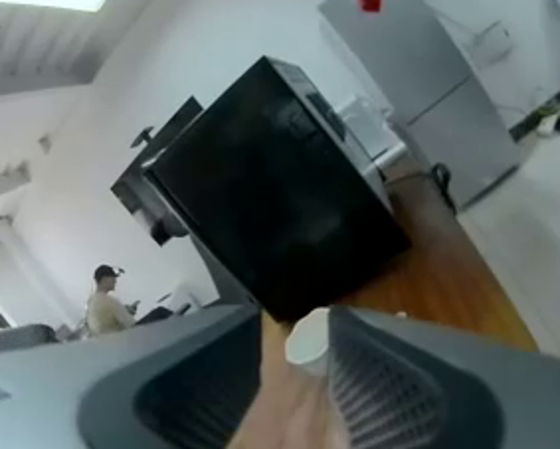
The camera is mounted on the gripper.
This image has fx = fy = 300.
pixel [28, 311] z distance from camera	13 feet
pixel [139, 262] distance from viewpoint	11 feet
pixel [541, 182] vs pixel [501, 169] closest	pixel [541, 182]
